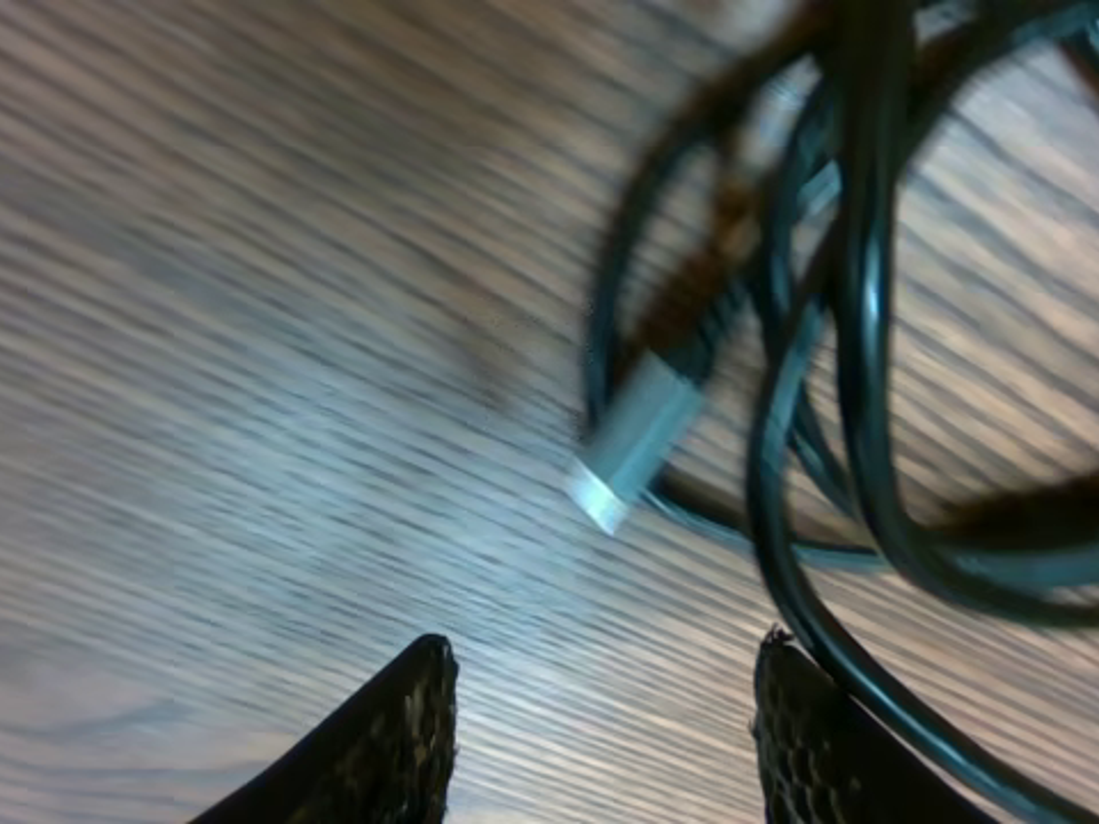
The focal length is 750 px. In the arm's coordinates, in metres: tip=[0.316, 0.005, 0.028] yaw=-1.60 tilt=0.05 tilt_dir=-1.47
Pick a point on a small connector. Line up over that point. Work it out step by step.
Small connector: at (651, 415)
Spot straight below the gripper: (600, 512)
Error right in the picture ≈ 0.007 m
Error up in the picture ≈ 0.023 m
Picture right, in the arm's axes = (cos(yaw), sin(yaw)) = (cos(-1.60), sin(-1.60)) = (-0.029, -1.000)
Picture up, in the arm's axes = (-sin(yaw), cos(yaw)) = (1.000, -0.029)
Move = error right × picture right + error up × picture up = 0.007 × (-0.029, -1.000) + 0.023 × (1.000, -0.029) = (0.023, -0.008) m
Target = tip + move = (0.316, 0.005) + (0.023, -0.008) = (0.339, -0.003) m
Length of the move = √(0.023² + (-0.008)²) = 0.024 m
Lined up before moving (within 0.02 m)? 0.024 ≥ 0.02, so no
